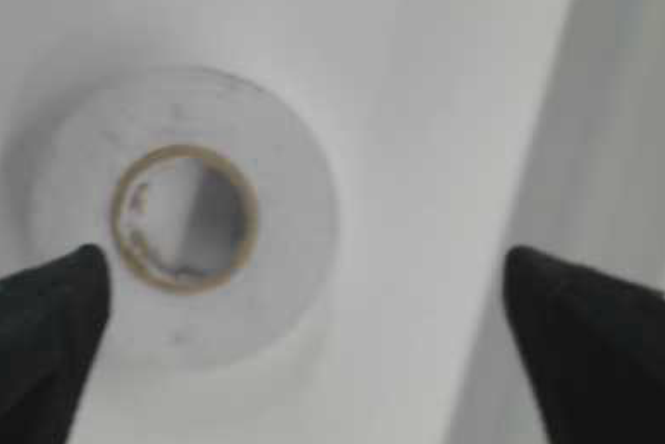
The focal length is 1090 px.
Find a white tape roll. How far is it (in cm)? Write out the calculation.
Pixel: (128, 159)
Edge pixels: (110, 90), (269, 341)
Span in pixels = sqrt((269 - 110)**2 + (341 - 90)**2) = 297 px
Real span ~ 7.3 cm
Distance = focal length * real span / span in pixels = 1090 * 7.3 / 297 = 26.8 cm
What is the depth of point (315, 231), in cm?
26.7
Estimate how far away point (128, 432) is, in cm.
29.3
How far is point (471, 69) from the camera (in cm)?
28.5
